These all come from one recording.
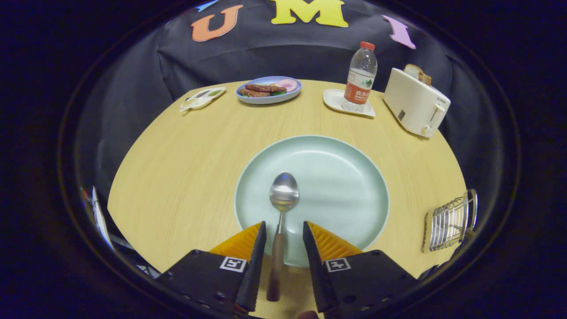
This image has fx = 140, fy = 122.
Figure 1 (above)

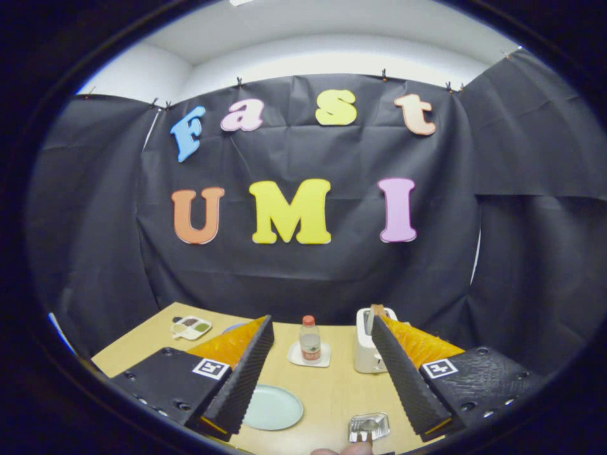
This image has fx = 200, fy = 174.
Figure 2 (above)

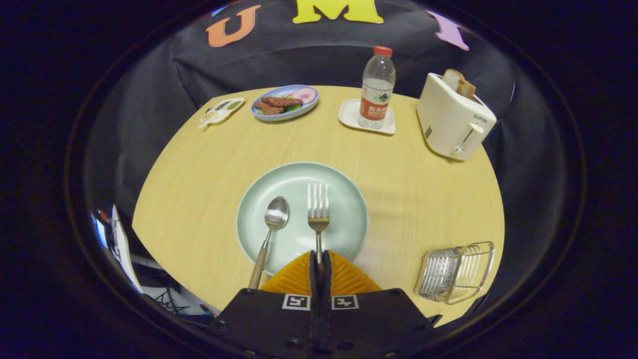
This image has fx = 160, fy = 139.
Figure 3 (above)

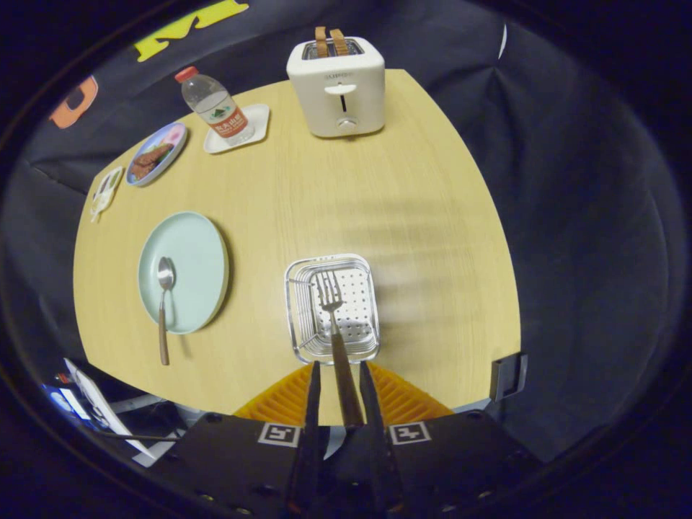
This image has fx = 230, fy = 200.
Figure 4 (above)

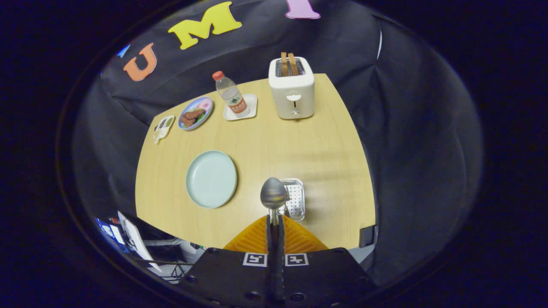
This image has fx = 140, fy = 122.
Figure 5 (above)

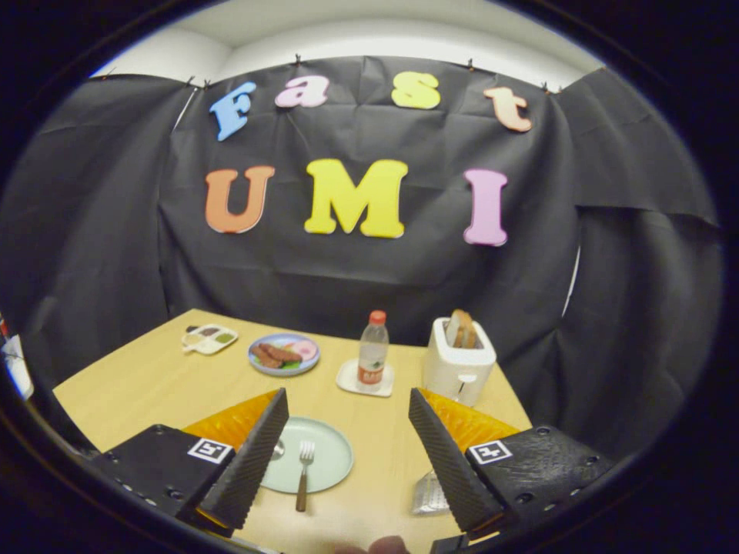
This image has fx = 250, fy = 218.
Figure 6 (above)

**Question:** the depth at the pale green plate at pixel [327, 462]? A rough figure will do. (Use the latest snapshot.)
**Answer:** 30 centimetres

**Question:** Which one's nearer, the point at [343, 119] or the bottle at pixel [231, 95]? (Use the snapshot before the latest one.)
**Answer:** the bottle at pixel [231, 95]

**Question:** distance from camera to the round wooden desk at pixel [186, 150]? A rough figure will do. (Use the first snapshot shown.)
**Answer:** 25 centimetres

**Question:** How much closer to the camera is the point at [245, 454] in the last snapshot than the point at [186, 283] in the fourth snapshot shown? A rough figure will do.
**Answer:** 24 centimetres

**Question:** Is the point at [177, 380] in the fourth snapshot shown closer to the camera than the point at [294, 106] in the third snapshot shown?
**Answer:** yes

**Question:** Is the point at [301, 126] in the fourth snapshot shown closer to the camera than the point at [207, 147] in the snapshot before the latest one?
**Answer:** yes

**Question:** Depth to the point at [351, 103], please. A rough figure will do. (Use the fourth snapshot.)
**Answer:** 24 centimetres

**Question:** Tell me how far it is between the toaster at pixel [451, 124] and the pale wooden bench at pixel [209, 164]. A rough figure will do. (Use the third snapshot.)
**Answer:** 55 centimetres

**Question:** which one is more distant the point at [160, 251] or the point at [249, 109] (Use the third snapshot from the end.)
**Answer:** the point at [249, 109]

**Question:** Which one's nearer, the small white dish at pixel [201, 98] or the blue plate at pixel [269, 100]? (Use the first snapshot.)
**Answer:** the blue plate

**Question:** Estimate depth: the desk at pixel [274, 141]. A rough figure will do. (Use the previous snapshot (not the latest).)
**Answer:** 44 centimetres

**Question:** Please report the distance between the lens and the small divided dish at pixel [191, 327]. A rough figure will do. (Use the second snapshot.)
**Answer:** 65 centimetres

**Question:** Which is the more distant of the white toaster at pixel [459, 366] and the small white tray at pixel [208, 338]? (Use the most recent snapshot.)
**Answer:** the small white tray

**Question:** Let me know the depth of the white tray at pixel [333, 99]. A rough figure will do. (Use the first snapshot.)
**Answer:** 37 centimetres

